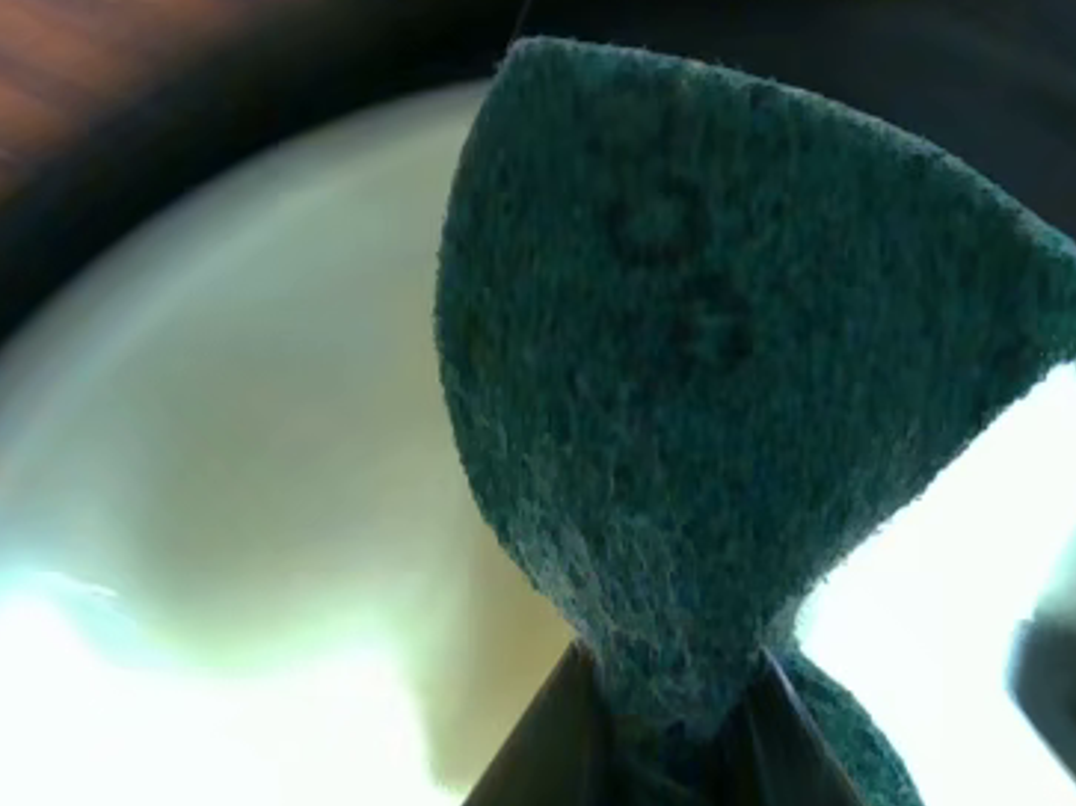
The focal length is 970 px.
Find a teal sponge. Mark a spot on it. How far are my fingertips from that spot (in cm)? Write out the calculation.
Where the fingertips would meet: pixel (656, 689), depth ≈ 9.5 cm
Teal sponge: pixel (754, 303), depth ≈ 7.4 cm
Ahead = object depth - fingertip depth = 7.4 - 9.5 = -2.1 cm
Right of the fingertips ≈ 0.8 cm
Down from the fingertips ≈ -3.7 cm
Total distance = √(ahead² + right² + down²) = √((-2.1)² + 0.8² + (-3.7)²) = 4.3 cm
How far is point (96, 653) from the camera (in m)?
0.116
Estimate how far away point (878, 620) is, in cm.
17.3
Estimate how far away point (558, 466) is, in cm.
7.7
